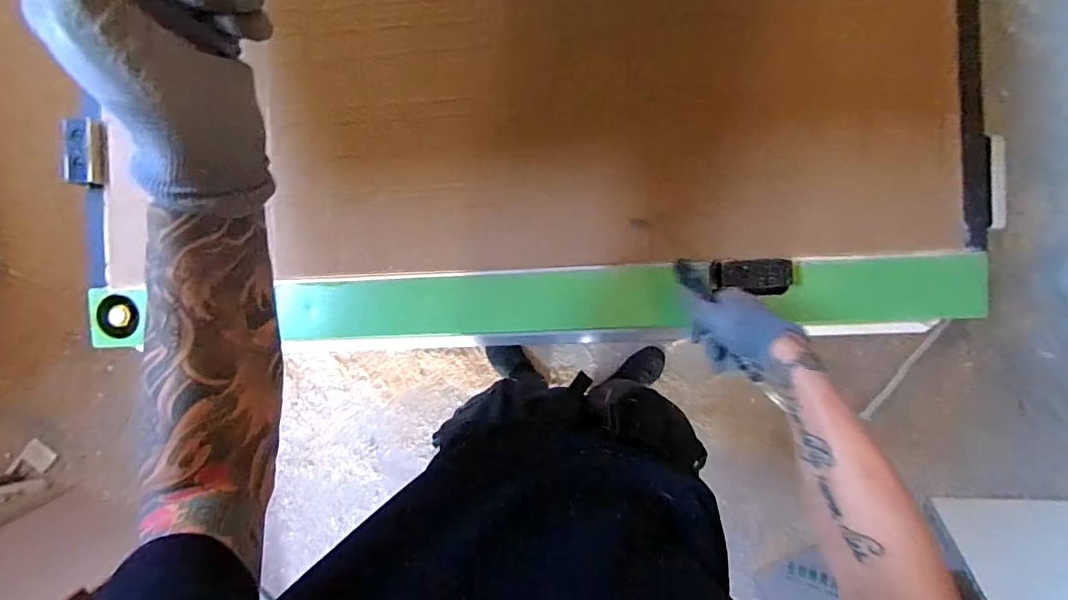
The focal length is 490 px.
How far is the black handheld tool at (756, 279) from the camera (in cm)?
69.0
